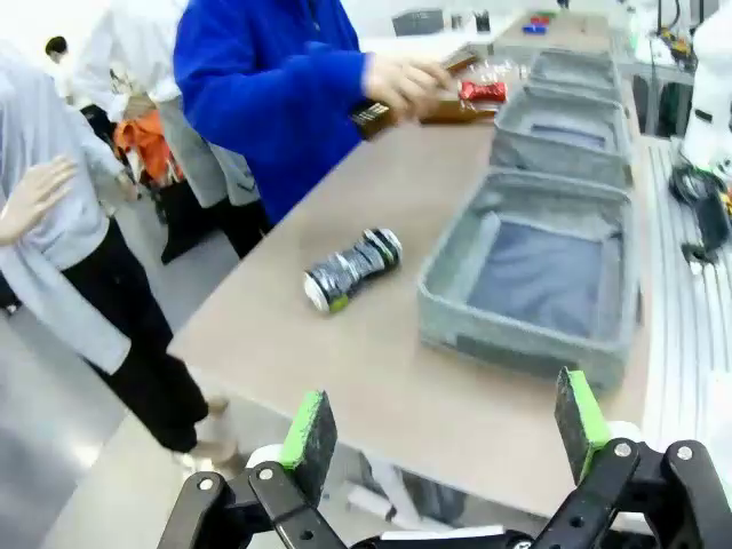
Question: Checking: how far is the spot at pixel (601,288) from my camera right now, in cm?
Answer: 45.5

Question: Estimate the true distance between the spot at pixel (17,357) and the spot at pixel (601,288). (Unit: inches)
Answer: 110.0

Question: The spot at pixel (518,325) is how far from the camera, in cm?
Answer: 36.3

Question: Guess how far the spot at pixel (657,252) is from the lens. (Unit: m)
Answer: 0.664

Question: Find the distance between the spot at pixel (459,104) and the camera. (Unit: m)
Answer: 0.858

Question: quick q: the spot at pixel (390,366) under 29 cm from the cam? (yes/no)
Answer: No.

